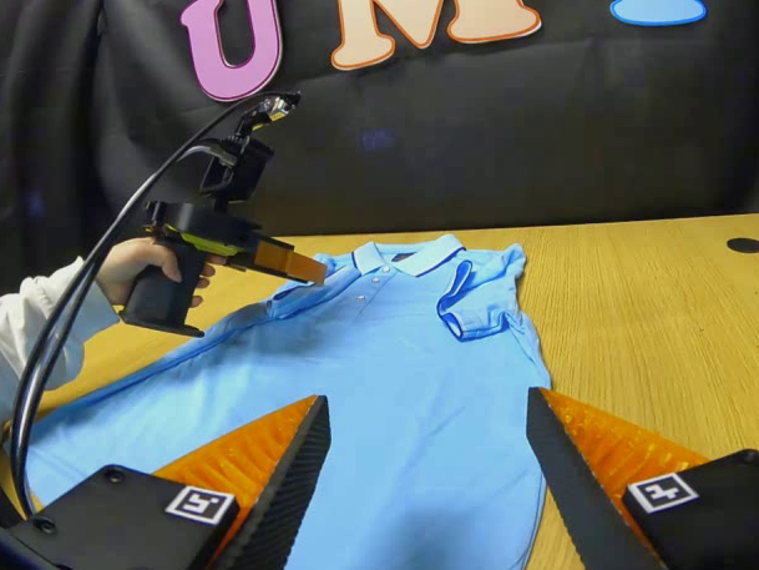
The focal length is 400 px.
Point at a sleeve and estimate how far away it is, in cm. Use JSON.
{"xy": [477, 306], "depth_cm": 37.3}
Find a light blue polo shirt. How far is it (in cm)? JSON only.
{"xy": [400, 339], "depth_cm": 35.7}
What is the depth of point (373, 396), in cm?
28.1
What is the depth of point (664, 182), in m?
0.56
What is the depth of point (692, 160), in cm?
52.6
